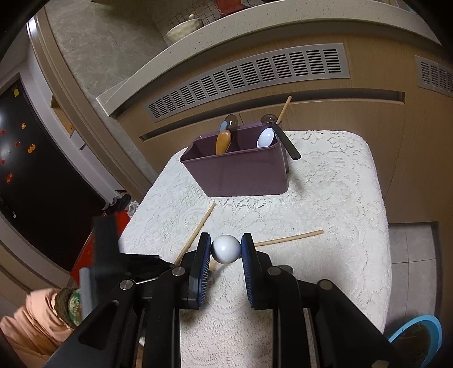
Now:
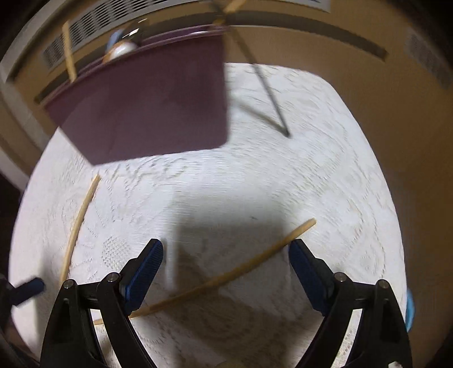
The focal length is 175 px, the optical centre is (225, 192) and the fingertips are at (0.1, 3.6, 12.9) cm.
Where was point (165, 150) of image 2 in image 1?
[255, 194]
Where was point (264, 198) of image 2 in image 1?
[299, 220]
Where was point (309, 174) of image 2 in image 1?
[326, 209]
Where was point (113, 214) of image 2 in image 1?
[224, 223]
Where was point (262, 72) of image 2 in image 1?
[312, 137]
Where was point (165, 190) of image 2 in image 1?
[253, 214]
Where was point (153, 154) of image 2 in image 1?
[248, 195]
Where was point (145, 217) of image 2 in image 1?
[242, 225]
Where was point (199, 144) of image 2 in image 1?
[271, 192]
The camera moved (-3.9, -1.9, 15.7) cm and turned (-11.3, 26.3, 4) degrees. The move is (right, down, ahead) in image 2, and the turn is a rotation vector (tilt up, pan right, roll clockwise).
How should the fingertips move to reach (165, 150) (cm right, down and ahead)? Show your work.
Same point in image 1: (255, 194)
Lens distortion: small
With the camera's turn undone = (255, 194) rotated by (11.3, -26.3, -4) degrees = (171, 159)
Disparity in y = 159 - 150 = 9 px, too small to triangulate
Depth ≈ 14.5 cm
Right of the camera ≈ -5.3 cm
Down from the camera ≈ -3.7 cm
From the fingertips = (right, down, depth) - fingertips = (-5.3, -3.7, 14.5) - (0.1, 3.6, 12.9) = (-5.4, -7.3, 1.6) cm
Is that point where the fingertips would close? no
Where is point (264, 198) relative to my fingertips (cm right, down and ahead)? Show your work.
Same point in image 1: (299, 220)
Lens distortion: too large to triangulate
Depth ≈ 13.6 cm
Right of the camera = (x - centre x) * depth / focal length = (264 - 225) * 13.6 / 175 = 3.0 cm
Down from the camera = (y - centre y) * depth / focal length = (198 - 192) * 13.6 / 175 = 0.5 cm
From the fingertips = (right, down, depth) - fingertips = (3.0, 0.5, 13.6) - (0.1, 3.6, 12.9) = (2.9, -3.1, 0.7) cm
Is that point where the fingertips would close? no
